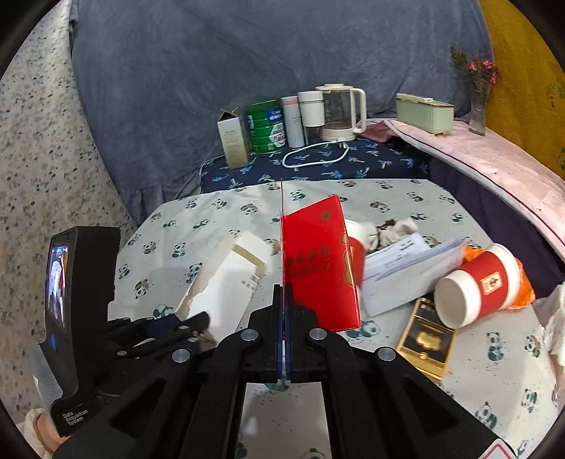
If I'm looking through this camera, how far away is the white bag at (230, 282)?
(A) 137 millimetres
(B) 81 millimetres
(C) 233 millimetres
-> (C)
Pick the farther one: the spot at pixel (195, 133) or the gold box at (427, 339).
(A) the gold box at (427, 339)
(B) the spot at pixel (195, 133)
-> (B)
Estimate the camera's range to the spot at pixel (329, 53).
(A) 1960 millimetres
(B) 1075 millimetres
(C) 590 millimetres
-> (C)
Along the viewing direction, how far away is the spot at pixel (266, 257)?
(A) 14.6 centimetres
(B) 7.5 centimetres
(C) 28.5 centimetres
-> (C)
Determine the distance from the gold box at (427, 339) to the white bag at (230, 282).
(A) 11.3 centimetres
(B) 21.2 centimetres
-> (B)
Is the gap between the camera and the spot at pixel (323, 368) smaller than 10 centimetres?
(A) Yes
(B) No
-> (A)
